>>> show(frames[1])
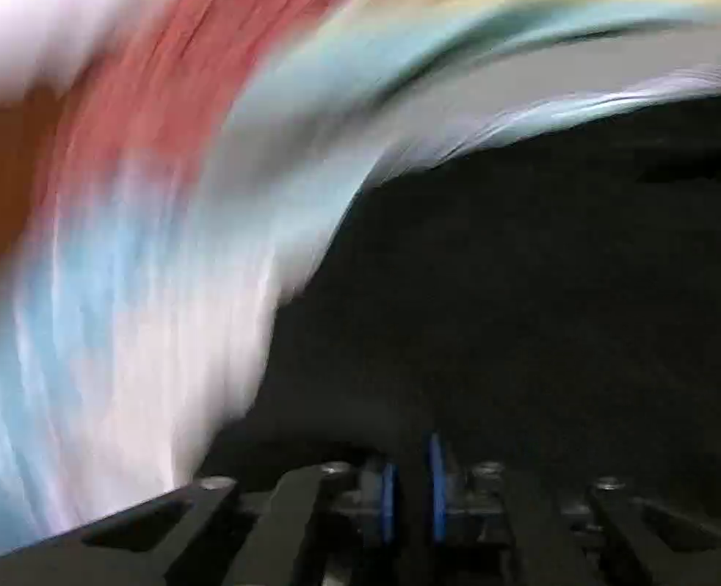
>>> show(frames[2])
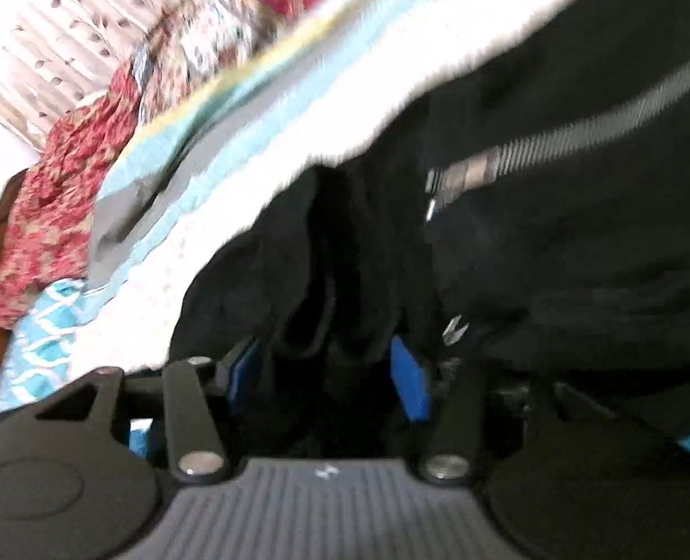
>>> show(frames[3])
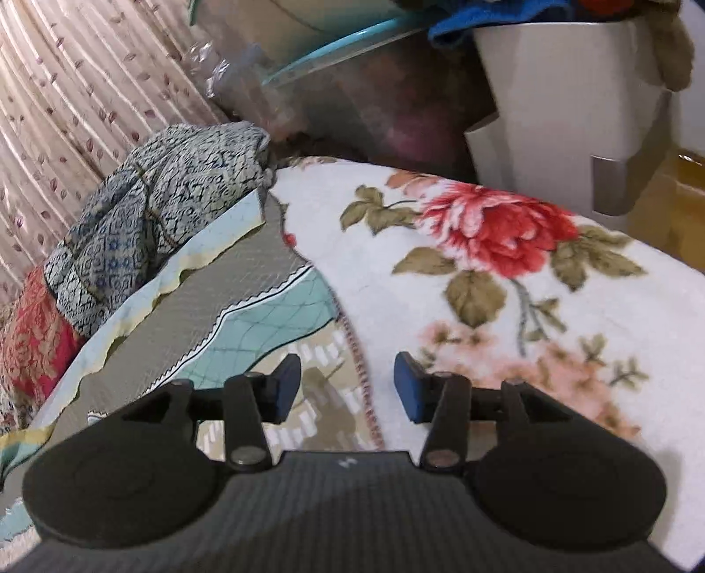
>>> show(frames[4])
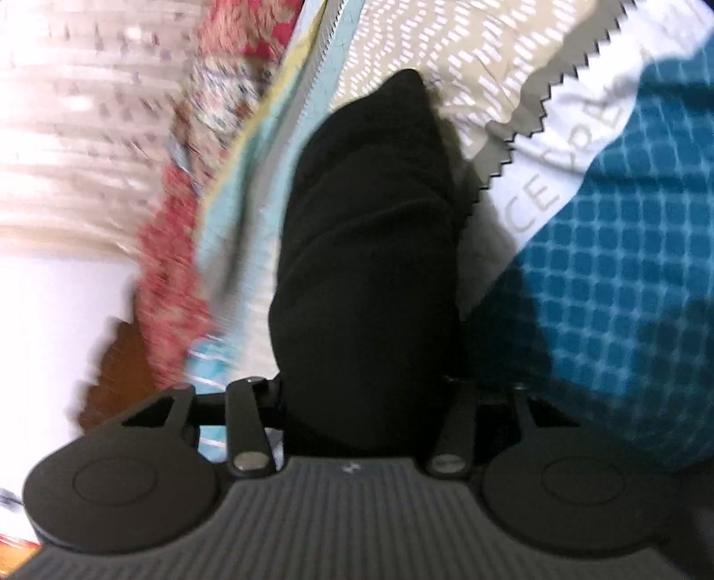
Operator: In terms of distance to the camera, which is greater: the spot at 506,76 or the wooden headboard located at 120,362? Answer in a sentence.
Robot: Of the two, the spot at 506,76 and the wooden headboard located at 120,362, the farther is the wooden headboard located at 120,362.
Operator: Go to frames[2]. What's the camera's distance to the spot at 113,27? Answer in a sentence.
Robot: The estimated depth of the spot at 113,27 from the camera is 1055 millimetres.
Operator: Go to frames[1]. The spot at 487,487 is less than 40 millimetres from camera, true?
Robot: no
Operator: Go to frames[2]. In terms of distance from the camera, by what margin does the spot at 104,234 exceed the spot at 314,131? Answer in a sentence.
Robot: The difference in camera distance, the spot at 104,234 minus the spot at 314,131, is 446 millimetres.
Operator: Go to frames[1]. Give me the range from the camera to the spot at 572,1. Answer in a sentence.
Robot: The spot at 572,1 lies at roughly 433 millimetres from the camera.
